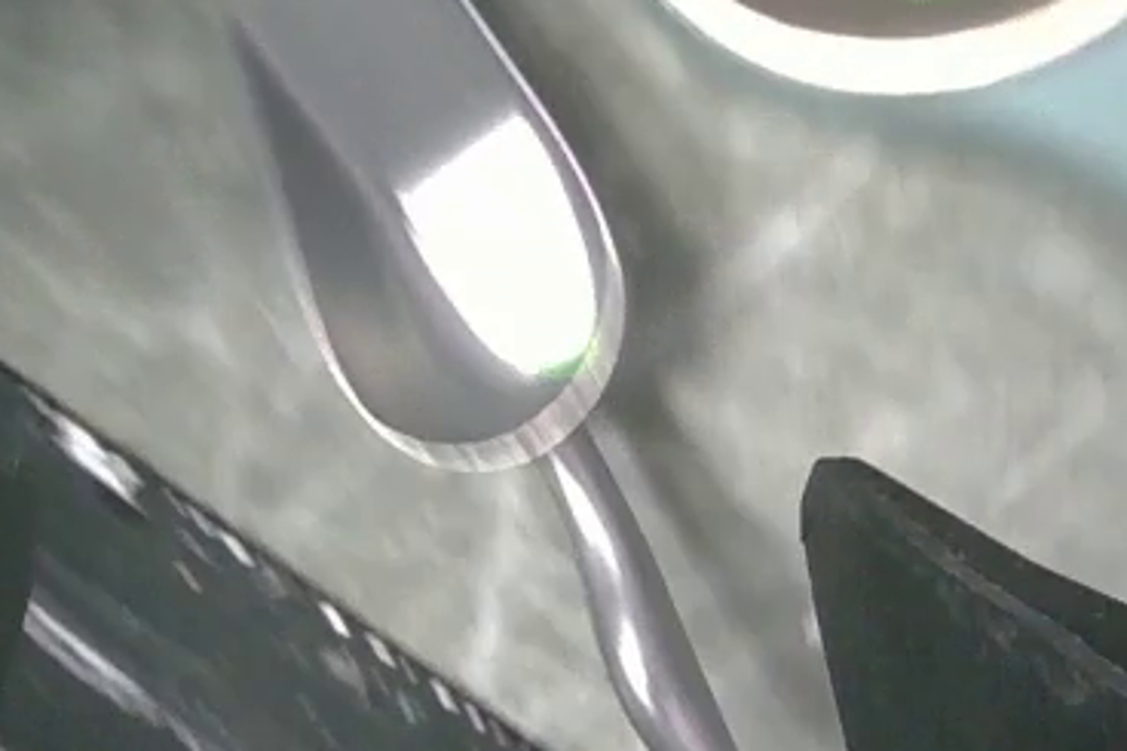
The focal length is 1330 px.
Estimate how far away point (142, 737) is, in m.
0.417
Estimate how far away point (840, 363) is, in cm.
31.3
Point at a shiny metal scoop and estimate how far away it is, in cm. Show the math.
Location: (445, 219)
Edges: (375, 427), (616, 347)
Span in the image = √((616 - 375)² + (427 - 347)²) = 254 px
True span ≈ 6.7 cm
Distance from the camera = focal length × true span / span in the image = 1330 × 6.7 / 254 = 35.1 cm
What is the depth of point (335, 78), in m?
0.363
